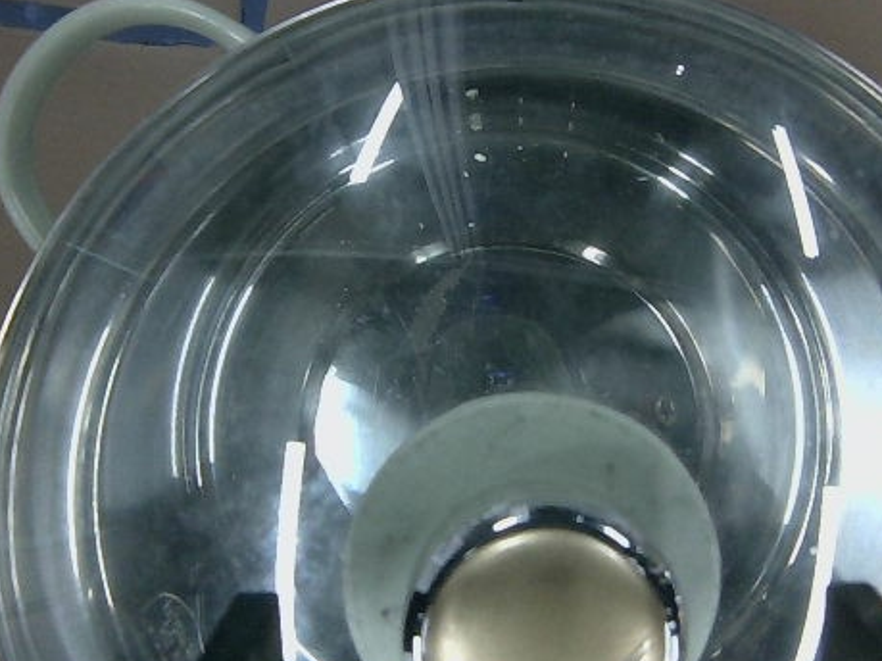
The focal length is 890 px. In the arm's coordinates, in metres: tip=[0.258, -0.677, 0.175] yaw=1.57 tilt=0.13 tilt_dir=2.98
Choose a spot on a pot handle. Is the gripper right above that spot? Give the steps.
Pot handle: at (12, 154)
Going straight down, the gripper lands at: (546, 606)
Gap right in the image ~ -0.117 m
Gap up in the image ~ 0.091 m
Image right, in the arm's axes = (cos(yaw), sin(yaw)) = (cos(1.57), sin(1.57)) = (0.001, 1.000)
Image up, in the arm's axes = (-sin(yaw), cos(yaw)) = (-1.000, 0.001)
Move = gap right * image right + gap up * image up = -0.117 * (0.001, 1.000) + 0.091 * (-1.000, 0.001) = (-0.091, -0.117) m
New position = tip + move = (0.258, -0.677) + (-0.091, -0.117) = (0.167, -0.794) m
Length of the move = sqrt((-0.091)**2 + (-0.117)**2) = 0.148 m
Lined up (within 0.02 m)? 0.148 >= 0.02, so no
